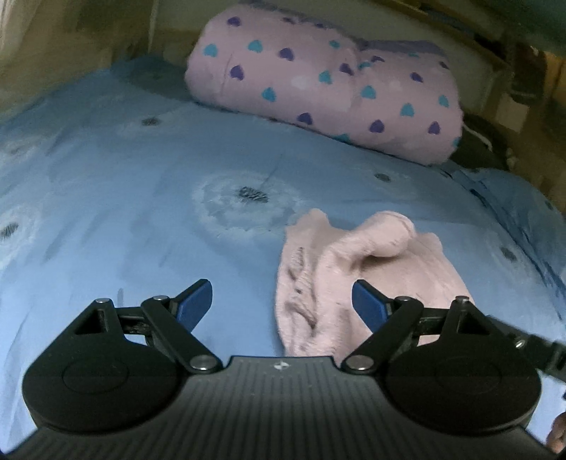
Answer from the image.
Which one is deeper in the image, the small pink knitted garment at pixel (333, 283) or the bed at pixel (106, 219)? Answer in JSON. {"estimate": "bed"}
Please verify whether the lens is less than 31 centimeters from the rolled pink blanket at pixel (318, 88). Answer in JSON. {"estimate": false}
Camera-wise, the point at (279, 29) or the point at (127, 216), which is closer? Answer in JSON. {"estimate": "point at (127, 216)"}
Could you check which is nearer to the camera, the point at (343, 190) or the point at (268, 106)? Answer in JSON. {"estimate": "point at (343, 190)"}
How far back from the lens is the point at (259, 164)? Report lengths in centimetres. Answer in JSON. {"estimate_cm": 50.4}
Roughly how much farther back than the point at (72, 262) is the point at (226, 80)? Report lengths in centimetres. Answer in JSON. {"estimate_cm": 41.7}
